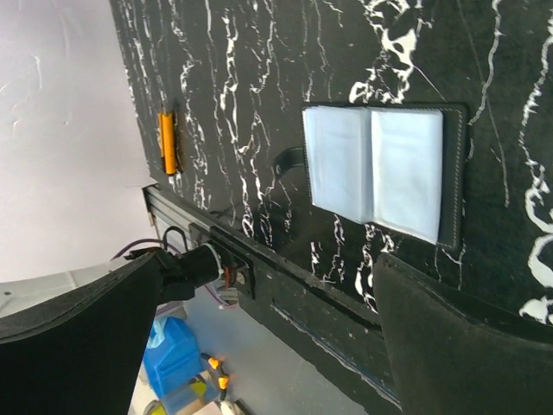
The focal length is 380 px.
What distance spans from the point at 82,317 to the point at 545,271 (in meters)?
0.258

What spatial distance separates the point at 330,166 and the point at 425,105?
0.330ft

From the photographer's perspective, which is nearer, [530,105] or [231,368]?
[530,105]

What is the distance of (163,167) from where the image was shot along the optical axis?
0.659m

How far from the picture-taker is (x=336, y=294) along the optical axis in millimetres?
411

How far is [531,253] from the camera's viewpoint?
23.6 cm

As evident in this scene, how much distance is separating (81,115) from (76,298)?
2.387 feet

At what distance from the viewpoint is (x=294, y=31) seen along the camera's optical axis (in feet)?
1.101

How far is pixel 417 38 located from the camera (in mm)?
250

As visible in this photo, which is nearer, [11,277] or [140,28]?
[140,28]

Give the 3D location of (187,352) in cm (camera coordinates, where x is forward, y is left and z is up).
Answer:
(90.6, 21.7, -35.4)

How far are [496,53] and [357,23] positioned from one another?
0.345ft

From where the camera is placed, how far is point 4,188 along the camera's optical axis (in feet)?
2.197

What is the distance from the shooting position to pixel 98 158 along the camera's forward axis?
759mm

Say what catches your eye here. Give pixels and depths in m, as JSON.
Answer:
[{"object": "card holder", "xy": [383, 169], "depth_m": 0.297}]

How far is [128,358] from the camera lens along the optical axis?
0.113 m

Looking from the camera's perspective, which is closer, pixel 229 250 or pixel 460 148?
pixel 460 148

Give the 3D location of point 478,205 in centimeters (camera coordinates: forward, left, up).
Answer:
(25.3, -13.6, 0.1)
